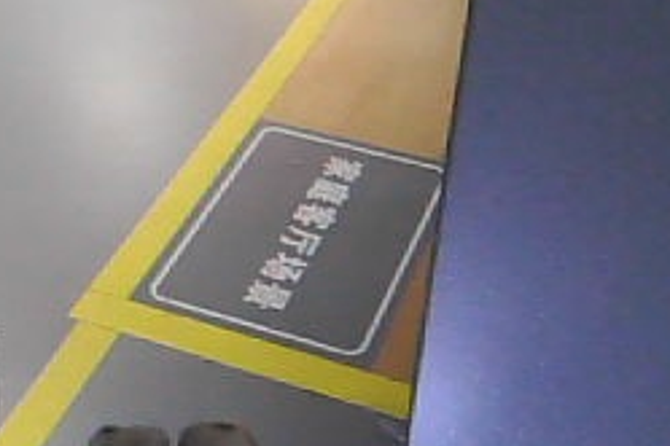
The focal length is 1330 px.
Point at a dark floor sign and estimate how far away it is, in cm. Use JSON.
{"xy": [300, 245], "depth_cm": 177.0}
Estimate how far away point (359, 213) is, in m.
1.824
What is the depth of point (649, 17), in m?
0.494
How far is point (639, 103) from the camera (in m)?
0.514
